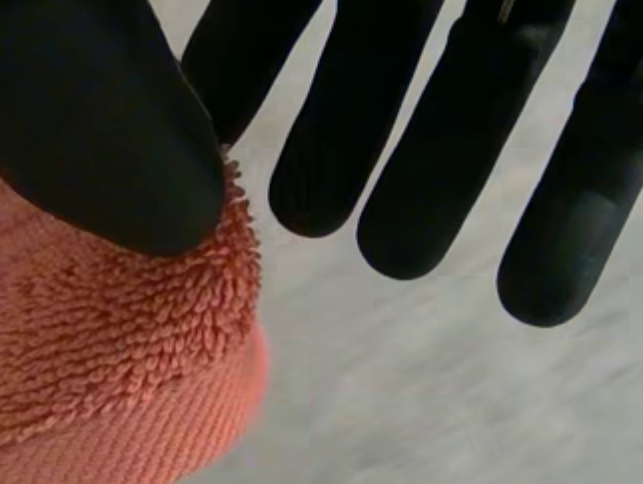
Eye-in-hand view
What is the distance between the camera and the point at (520,407)?
1. 26.0in
2. 69.5in
3. 42.5in
Answer: 1
The point at (420,387) is how far from the point at (304,285)?
1. 8.3in
2. 5.1in
3. 1.9in
4. 3.1in
Answer: 2
how far away is the point at (640,399) from the camera in this shot
1. 14.2in
2. 27.8in
3. 7.2in
4. 54.6in
Answer: 2
